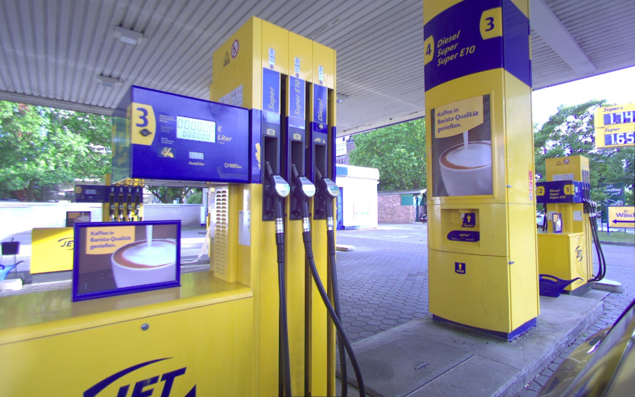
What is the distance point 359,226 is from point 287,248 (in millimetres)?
13312

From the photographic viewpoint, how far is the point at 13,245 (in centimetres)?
641

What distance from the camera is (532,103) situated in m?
3.89

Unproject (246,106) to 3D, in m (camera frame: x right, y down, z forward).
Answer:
(-0.28, -0.36, 1.39)

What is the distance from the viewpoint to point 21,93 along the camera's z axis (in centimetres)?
984

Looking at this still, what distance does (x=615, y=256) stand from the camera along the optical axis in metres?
11.2

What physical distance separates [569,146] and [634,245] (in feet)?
32.2

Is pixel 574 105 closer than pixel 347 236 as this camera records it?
No

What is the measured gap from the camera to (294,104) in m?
1.83

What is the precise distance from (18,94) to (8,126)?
24.9 m

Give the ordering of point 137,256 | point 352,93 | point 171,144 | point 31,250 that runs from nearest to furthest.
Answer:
point 171,144 → point 352,93 → point 31,250 → point 137,256

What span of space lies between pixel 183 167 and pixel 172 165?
4 cm

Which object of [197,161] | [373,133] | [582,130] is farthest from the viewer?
[373,133]

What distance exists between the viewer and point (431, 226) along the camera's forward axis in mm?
3797

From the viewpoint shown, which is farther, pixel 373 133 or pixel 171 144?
pixel 373 133

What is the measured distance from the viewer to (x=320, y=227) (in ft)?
35.6

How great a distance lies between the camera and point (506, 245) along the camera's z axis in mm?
14093

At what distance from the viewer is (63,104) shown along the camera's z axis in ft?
34.6

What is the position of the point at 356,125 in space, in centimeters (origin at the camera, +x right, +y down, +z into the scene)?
(180, -278, 1377)

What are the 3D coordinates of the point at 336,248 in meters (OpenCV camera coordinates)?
(0.82, 1.83, 11.52)

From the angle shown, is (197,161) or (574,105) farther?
(574,105)

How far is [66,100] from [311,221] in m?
8.72

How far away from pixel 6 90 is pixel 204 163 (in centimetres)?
1231
